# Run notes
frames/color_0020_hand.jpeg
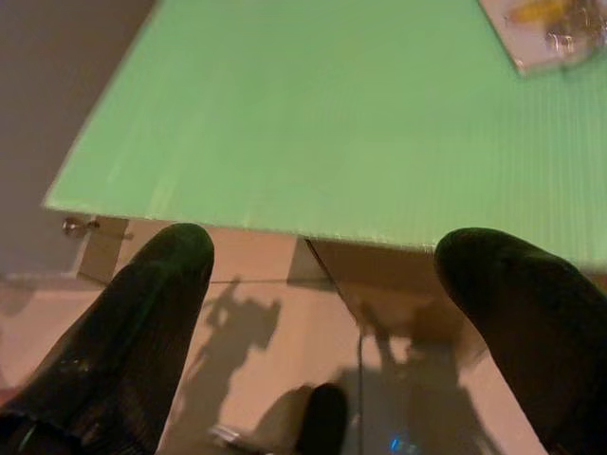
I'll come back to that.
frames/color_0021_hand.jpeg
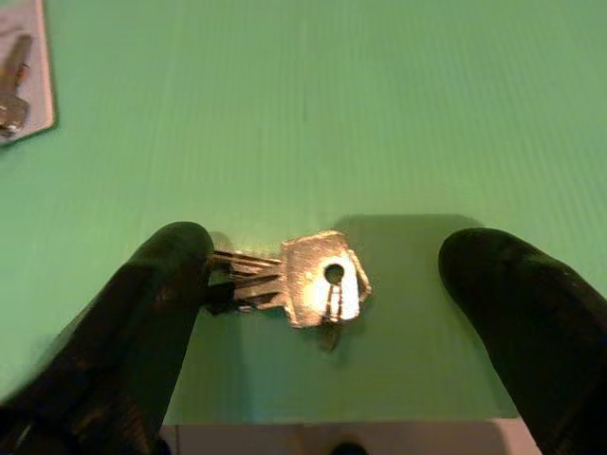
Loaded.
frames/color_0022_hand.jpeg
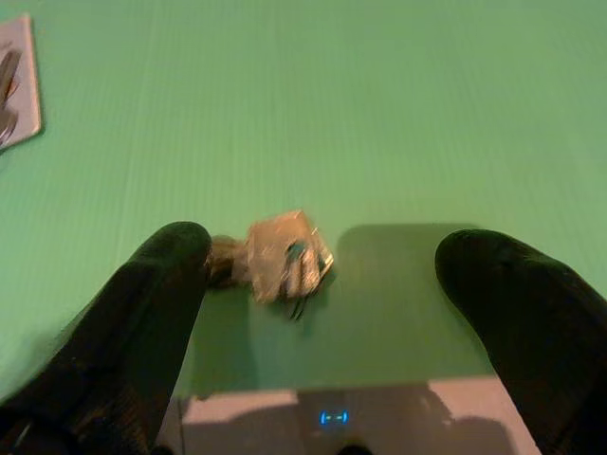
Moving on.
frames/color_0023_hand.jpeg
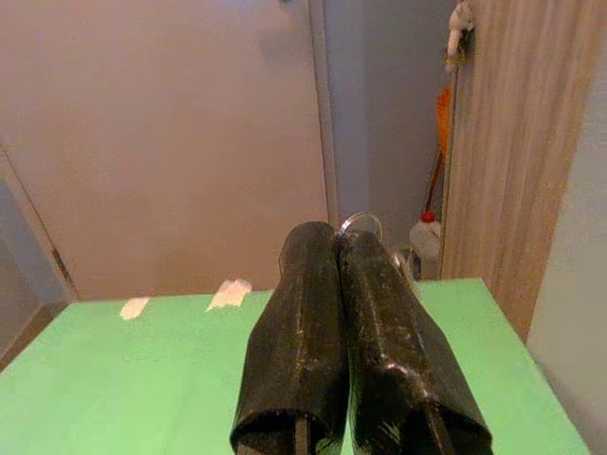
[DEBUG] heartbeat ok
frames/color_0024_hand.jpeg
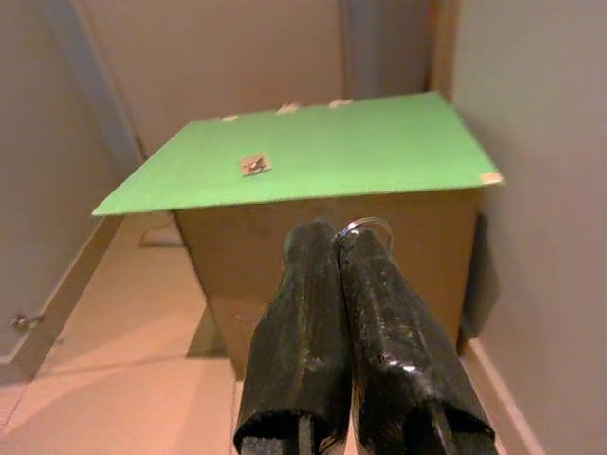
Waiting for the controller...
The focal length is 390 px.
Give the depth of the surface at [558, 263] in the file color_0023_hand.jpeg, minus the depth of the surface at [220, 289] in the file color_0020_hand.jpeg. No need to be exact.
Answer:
-42 cm
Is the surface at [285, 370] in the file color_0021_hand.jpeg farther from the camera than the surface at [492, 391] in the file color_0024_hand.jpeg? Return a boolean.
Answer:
false
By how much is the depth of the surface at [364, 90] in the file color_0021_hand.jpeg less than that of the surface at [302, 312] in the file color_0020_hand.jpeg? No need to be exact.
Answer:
54 cm
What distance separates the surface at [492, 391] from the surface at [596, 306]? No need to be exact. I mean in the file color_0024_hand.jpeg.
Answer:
about 36 cm
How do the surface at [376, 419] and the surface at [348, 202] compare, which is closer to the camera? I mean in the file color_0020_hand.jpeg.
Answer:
the surface at [348, 202]
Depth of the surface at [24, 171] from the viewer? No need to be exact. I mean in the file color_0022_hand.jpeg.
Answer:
about 14 cm
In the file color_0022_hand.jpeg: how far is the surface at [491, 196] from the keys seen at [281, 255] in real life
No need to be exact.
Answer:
about 7 cm
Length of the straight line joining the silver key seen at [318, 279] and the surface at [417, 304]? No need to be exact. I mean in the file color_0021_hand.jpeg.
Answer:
about 3 cm
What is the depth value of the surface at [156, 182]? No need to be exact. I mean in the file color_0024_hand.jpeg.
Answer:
about 66 cm
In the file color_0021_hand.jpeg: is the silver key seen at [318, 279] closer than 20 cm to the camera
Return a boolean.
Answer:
true
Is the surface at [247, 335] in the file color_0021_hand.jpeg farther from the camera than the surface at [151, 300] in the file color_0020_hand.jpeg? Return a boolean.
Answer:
true
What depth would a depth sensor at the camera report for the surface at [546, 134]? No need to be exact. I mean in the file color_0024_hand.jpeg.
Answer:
about 49 cm
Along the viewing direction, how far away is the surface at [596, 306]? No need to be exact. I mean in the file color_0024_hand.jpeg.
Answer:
about 45 cm
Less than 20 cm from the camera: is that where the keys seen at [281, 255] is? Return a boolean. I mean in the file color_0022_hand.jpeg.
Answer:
true
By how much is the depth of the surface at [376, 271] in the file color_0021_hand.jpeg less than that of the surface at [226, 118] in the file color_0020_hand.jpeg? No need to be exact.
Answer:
9 cm
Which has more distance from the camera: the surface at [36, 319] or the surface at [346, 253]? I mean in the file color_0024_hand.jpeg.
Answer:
the surface at [36, 319]
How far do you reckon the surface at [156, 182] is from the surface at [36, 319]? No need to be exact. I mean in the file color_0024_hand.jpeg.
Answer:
about 68 cm
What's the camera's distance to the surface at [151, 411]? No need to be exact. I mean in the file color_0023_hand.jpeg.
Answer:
about 38 cm
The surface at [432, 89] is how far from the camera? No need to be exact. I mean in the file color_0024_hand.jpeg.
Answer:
about 120 cm
